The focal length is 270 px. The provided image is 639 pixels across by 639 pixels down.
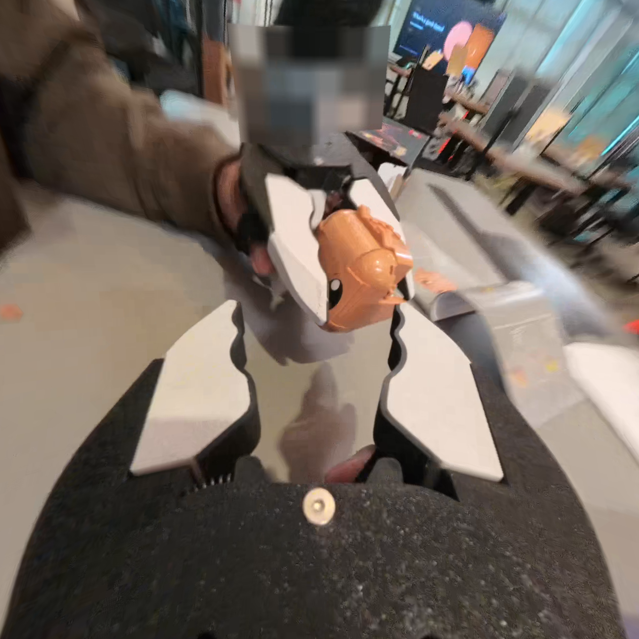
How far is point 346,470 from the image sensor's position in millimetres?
169

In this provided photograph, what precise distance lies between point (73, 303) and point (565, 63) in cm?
777.2

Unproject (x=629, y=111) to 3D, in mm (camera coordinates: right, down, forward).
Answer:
(4896, -3288, 4234)

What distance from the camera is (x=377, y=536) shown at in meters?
0.05

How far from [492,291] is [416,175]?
486 mm

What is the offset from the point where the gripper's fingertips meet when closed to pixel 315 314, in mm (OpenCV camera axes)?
(-2, 6, 1)

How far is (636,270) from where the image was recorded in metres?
3.39

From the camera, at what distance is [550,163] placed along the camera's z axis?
12.450 ft

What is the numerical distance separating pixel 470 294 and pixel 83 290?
0.34 meters

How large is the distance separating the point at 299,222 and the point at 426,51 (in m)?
5.80

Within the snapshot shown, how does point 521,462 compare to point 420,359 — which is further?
point 420,359

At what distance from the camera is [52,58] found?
8.72 inches

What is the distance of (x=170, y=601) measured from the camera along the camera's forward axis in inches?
1.54

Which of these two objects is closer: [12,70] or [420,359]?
[420,359]

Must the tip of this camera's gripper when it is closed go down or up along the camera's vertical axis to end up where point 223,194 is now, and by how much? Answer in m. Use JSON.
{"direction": "up", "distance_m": 0.091}

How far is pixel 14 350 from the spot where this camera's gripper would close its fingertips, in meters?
0.20

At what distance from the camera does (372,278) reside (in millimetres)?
139

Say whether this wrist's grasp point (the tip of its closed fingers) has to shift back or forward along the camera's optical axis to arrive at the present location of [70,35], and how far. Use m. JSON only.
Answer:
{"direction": "forward", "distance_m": 0.080}

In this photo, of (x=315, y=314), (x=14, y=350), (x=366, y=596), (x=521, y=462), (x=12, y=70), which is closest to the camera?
(x=366, y=596)

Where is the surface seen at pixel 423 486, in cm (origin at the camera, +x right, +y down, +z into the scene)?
(2.6, 4.1, 6.6)

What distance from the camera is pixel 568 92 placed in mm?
4780

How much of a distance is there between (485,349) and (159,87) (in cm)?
59.3

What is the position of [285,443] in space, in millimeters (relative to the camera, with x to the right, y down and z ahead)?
(-23, 83, 179)

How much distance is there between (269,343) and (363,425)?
0.327 ft

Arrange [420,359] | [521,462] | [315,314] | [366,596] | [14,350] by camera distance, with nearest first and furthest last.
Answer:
[366,596] → [521,462] → [420,359] → [315,314] → [14,350]

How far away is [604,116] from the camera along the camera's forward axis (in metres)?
4.46
